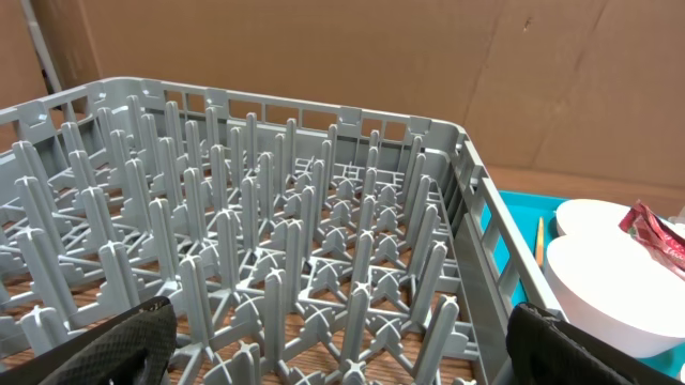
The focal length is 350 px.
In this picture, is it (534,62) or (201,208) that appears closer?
(201,208)

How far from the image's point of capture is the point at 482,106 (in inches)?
22.29

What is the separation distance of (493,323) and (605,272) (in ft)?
0.464

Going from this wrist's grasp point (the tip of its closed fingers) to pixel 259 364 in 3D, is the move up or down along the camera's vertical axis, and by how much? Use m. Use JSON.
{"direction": "down", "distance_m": 0.081}

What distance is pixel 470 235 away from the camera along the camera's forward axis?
12.90 inches

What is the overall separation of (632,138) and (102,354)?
753 millimetres

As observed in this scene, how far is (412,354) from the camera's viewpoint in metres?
0.270

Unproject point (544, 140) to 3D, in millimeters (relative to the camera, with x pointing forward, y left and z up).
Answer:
(592, -343, 91)

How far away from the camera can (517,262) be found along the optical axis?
237mm

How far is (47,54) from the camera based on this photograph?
1.984ft

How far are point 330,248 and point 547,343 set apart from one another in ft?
0.908

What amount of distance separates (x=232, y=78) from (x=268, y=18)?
0.381 ft

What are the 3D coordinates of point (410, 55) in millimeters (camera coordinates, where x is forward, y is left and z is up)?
(533, -102, 212)

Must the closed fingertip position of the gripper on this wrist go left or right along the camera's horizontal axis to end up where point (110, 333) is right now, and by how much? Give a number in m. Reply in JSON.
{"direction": "left", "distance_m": 0.047}

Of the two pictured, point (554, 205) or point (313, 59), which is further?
point (313, 59)

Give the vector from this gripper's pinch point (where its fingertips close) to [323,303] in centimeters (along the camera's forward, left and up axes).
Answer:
(19.1, 1.6, -5.7)

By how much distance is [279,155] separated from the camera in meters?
0.393

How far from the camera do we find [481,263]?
0.291 m

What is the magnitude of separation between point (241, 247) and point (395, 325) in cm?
16.3

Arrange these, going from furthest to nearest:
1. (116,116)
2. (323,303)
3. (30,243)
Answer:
(116,116)
(323,303)
(30,243)

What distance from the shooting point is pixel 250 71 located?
57.0 cm

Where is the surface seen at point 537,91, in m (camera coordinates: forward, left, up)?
(0.549, -0.308, 0.162)

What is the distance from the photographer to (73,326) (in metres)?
0.247

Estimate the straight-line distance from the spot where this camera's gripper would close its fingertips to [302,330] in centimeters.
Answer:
17.1

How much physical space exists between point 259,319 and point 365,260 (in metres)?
0.090

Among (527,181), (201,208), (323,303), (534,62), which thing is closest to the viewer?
(323,303)

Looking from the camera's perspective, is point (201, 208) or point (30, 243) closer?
point (30, 243)
